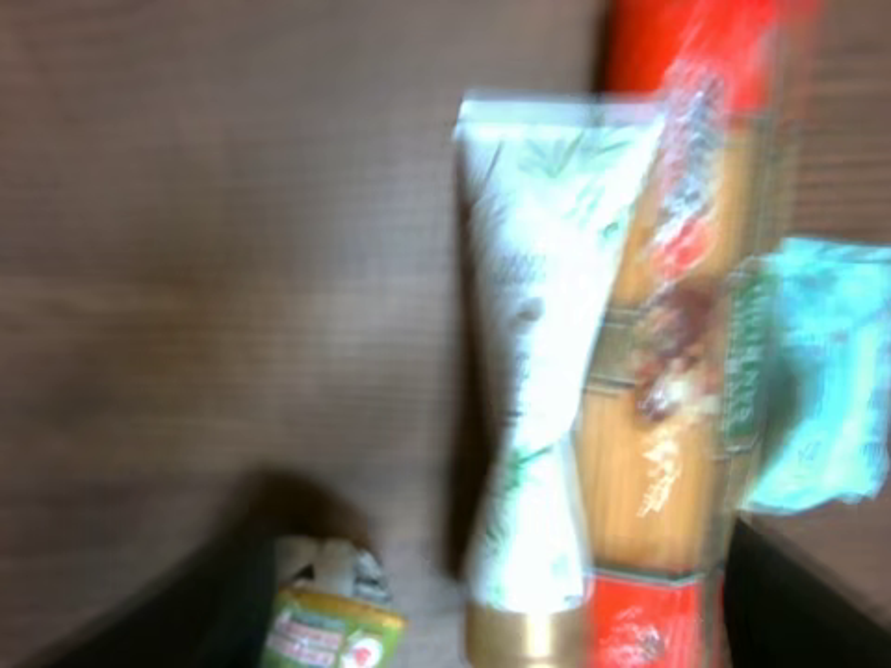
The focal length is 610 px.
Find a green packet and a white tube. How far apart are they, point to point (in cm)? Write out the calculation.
Green packet: at (335, 629), depth ≈ 19.8 cm
White tube: at (557, 154), depth ≈ 21.6 cm
Gap across the image ≈ 17.8 cm
Depth gap = 21.6 − 19.8 = 1.8 cm
Total distance = √(gap across the image² + depth gap²) = √(17.8² + 1.8²) = 17.9 cm
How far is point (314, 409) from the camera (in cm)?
23.2
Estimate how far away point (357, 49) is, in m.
0.224
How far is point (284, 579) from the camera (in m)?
0.194
